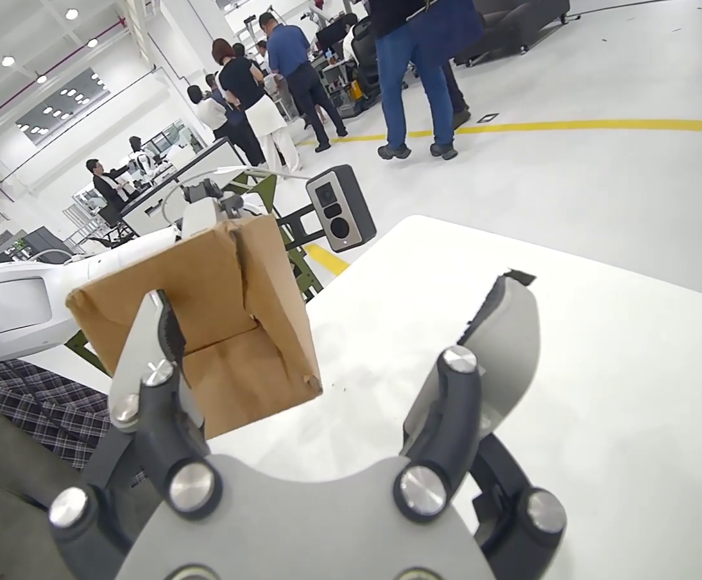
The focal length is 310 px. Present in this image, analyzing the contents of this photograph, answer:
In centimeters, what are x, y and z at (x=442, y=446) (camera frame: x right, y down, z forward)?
(1.9, 3.3, 6.7)

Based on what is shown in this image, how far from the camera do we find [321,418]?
426 millimetres

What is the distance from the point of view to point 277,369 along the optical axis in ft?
0.448

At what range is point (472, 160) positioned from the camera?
1.712 meters

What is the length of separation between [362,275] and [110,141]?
5.873 metres

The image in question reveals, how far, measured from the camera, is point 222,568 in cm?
4.7

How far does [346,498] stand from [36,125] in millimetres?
6656

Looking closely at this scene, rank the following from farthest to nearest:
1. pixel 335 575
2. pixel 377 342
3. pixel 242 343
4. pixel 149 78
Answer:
pixel 149 78, pixel 377 342, pixel 242 343, pixel 335 575

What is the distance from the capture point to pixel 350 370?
459 mm

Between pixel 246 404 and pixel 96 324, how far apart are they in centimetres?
7.2

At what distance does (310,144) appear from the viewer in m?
3.636

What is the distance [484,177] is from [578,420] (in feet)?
4.930

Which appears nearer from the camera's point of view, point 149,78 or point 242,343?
point 242,343

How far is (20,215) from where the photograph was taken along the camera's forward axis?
155.94 inches

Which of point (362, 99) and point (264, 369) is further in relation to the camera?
point (362, 99)

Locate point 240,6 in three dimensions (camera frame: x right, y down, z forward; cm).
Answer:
(-167.2, -435.5, 418.2)

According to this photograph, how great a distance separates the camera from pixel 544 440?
0.301 m

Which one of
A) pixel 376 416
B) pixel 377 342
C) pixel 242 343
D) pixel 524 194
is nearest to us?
pixel 242 343

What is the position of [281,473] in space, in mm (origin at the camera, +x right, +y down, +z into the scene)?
(-93, 242, 398)

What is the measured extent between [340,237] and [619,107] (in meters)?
1.912

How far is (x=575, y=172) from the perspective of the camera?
128.5 centimetres

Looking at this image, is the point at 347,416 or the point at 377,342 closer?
the point at 347,416

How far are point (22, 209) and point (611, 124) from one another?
677.9cm
